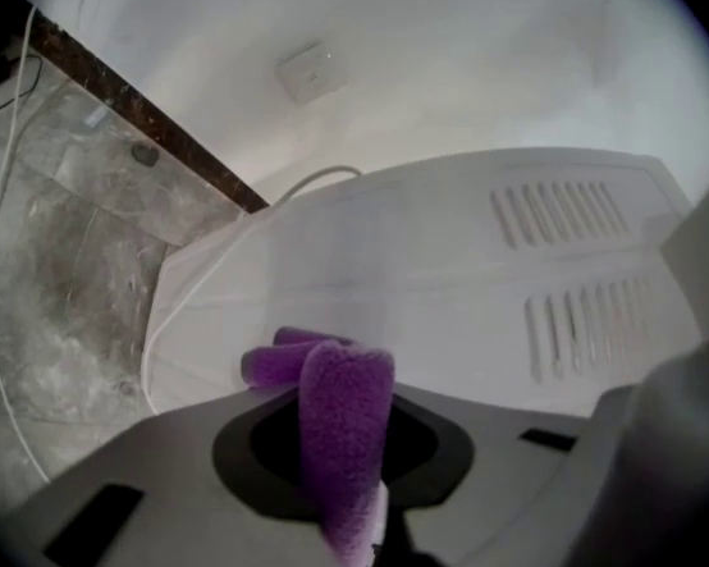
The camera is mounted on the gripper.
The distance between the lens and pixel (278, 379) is 9.4 centimetres.
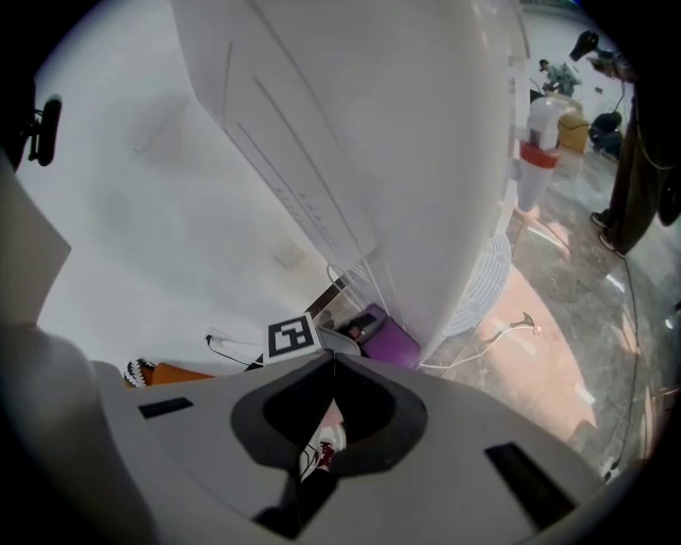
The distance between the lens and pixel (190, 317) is 43.5 centimetres.
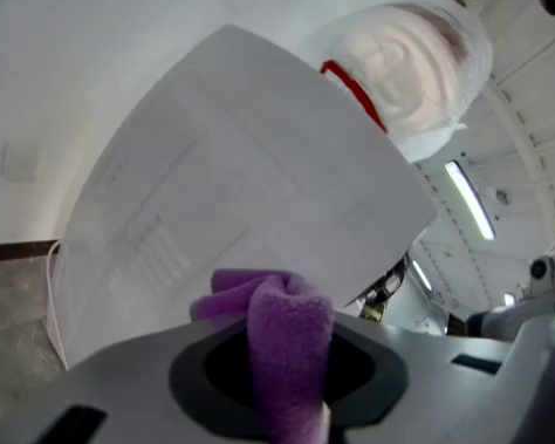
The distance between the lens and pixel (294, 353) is 6.0 centimetres.
